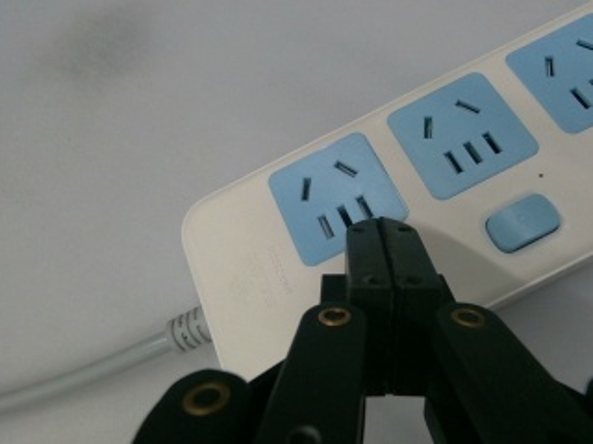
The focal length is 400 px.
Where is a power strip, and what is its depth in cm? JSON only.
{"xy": [464, 176], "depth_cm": 11.5}
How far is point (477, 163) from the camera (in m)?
0.116
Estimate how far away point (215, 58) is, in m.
0.190
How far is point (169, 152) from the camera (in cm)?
17.6
